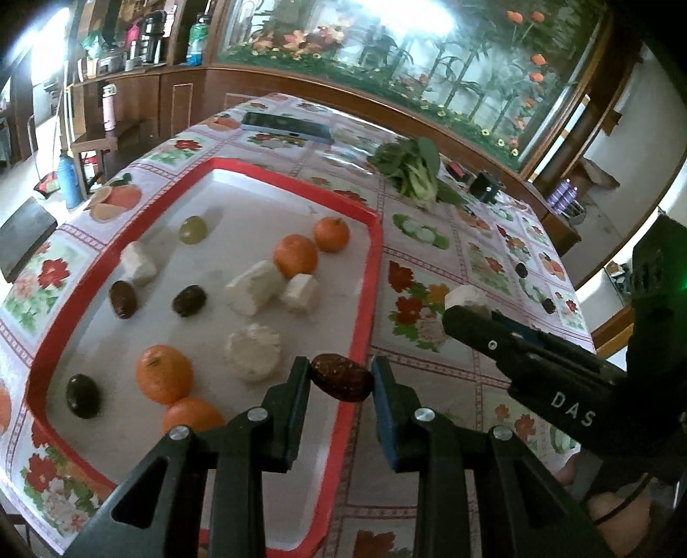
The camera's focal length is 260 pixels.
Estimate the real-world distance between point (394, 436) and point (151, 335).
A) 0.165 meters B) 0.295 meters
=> A)
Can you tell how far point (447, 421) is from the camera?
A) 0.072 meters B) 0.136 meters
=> A)
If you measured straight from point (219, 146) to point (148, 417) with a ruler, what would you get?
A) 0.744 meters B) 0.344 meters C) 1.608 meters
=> B)
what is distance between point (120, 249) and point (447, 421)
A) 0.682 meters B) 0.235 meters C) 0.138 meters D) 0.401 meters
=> B)
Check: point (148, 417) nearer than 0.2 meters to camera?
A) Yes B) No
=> A)
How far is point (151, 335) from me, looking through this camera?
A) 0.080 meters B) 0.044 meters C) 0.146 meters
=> C)
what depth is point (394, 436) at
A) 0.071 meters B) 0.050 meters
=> A)
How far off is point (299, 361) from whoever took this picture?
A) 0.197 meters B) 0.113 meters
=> B)
